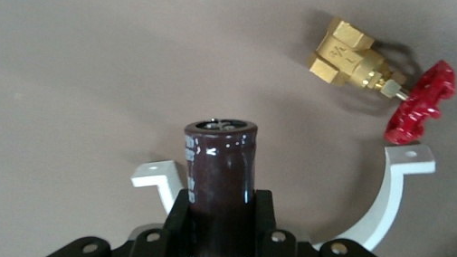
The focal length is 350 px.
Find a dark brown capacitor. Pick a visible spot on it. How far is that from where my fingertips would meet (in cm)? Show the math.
Where the fingertips would meet: pixel (224, 222), depth ≈ 16.4 cm
Dark brown capacitor: pixel (220, 145), depth ≈ 13.3 cm
Ahead = object depth − fingertip depth = 13.3 − 16.4 = -3.1 cm
Right of the fingertips ≈ 0.1 cm
Down from the fingertips ≈ -4.1 cm
Straight-line distance = √(ahead² + right² + down²) = √((-3.1)² + 0.1² + (-4.1)²) = 5.1 cm
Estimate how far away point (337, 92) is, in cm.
22.7
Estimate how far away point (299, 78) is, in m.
0.228
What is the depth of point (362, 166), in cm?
23.9
